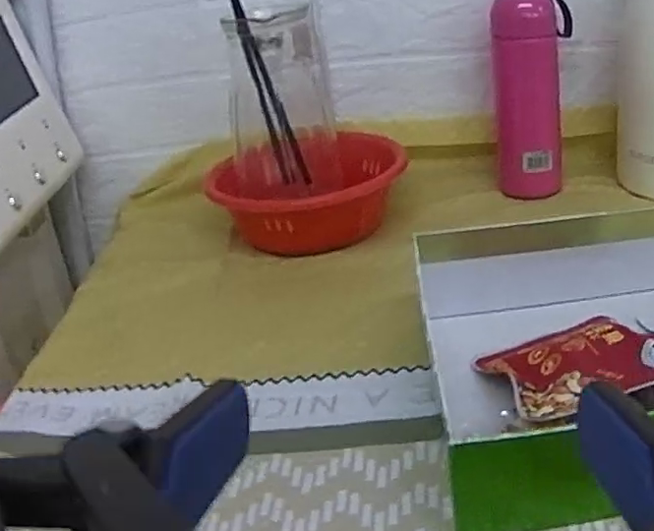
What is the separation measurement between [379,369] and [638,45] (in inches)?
15.54

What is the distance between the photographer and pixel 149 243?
705mm

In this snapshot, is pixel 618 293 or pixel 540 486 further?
pixel 618 293

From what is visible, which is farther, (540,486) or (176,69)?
(176,69)

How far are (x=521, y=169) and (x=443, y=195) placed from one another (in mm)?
84

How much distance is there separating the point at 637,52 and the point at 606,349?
35.6 centimetres

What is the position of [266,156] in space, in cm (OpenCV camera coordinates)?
(-5.6, -9.7, 65.4)

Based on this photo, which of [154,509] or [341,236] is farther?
[341,236]

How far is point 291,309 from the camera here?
1.860 ft

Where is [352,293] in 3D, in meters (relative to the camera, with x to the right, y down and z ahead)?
(0.020, 0.022, 0.574)

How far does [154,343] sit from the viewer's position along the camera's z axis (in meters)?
0.548

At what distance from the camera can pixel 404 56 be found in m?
0.724

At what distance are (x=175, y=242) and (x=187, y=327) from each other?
0.161m

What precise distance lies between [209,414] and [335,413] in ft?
1.070

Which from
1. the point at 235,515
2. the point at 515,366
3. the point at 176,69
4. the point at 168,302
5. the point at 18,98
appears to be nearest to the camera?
the point at 235,515

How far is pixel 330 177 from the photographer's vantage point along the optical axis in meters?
0.676

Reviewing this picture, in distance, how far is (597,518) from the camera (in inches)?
13.15

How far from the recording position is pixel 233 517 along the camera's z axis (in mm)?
381

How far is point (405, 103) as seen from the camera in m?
0.746

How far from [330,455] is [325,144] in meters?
0.333

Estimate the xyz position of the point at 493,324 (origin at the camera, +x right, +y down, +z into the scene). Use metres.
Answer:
(0.116, 0.042, 0.504)

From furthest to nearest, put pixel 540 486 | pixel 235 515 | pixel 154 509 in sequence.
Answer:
pixel 235 515 > pixel 540 486 > pixel 154 509

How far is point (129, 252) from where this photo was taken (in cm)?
69.6
